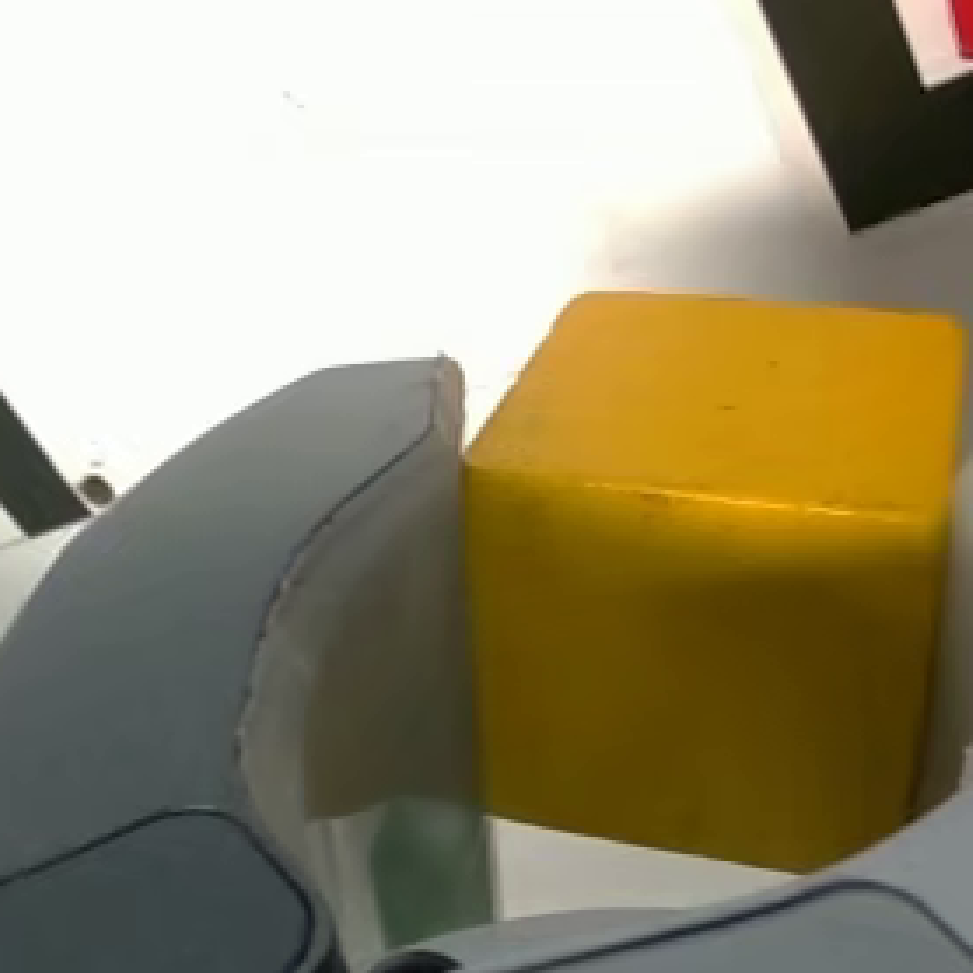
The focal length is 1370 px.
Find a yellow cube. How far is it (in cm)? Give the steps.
Location: (708, 481)
Opposite edges: (471, 554), (938, 600)
Size in pixels = sqrt((938 - 471)^2 + (600 - 554)^2) = 469 px
Real size ≈ 3.6 cm
Depth = focal length * real size / size in pixels = 1370 * 3.6 / 469 = 10.5 cm
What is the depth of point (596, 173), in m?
0.23
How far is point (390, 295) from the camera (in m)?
0.25
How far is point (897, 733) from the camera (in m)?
0.11
